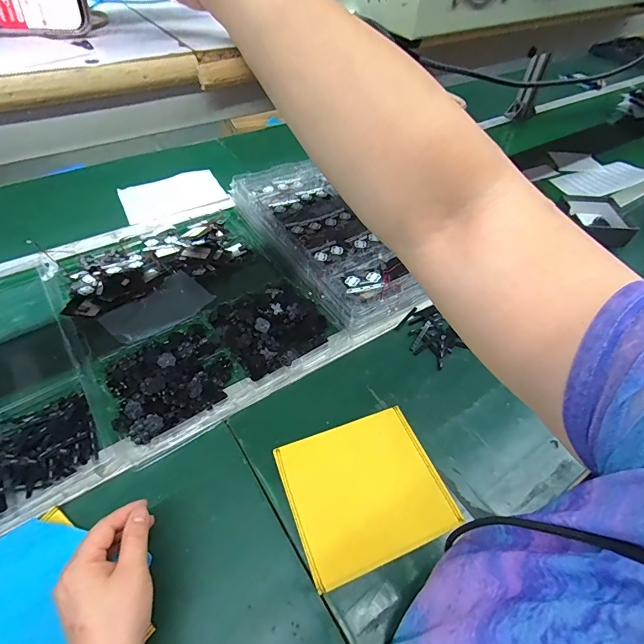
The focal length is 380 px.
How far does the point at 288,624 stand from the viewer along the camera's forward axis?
0.357 metres

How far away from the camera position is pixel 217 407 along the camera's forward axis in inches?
19.62

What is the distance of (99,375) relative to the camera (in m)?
0.517

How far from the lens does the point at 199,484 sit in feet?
1.432

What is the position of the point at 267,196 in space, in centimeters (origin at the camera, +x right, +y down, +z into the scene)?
(-11.0, -25.1, 76.6)

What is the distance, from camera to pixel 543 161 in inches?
40.58

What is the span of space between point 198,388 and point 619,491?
441 mm

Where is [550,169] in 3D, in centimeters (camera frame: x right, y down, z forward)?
(60.5, -40.4, 101.4)

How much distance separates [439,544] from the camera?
0.403 m

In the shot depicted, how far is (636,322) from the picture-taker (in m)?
0.191

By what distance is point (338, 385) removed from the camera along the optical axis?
0.530 metres

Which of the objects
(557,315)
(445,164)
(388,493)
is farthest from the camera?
(388,493)

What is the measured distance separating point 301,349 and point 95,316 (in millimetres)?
320

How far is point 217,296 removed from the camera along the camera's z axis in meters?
0.614

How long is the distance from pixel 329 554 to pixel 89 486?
276 mm

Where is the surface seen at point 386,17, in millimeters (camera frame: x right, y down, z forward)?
(53, -246, 311)

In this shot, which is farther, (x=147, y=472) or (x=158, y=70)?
(x=147, y=472)

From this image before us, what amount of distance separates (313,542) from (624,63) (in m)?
1.810

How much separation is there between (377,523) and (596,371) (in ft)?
0.998

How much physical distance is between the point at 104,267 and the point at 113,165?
0.325m

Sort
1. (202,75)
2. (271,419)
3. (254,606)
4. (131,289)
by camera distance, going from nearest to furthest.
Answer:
(202,75), (254,606), (271,419), (131,289)

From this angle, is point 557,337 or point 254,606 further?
point 254,606
